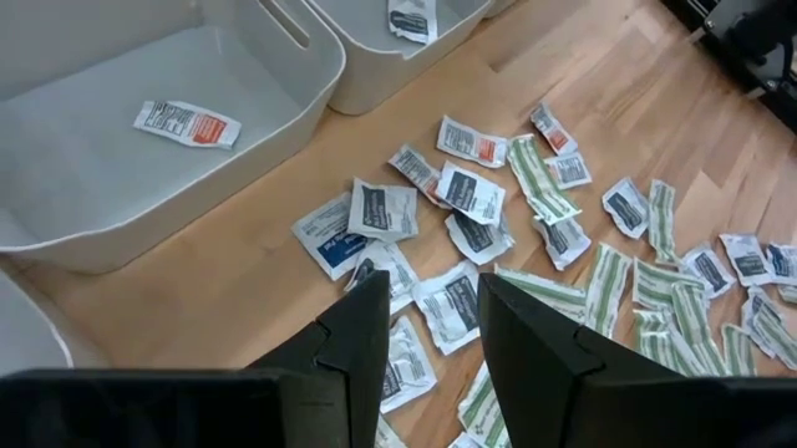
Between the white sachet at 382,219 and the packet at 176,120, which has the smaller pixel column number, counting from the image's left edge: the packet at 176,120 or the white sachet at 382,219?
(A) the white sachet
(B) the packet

(B)

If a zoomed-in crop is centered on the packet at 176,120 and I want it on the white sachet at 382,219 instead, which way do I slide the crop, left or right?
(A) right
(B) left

(A)

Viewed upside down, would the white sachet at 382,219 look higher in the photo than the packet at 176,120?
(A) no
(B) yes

(B)

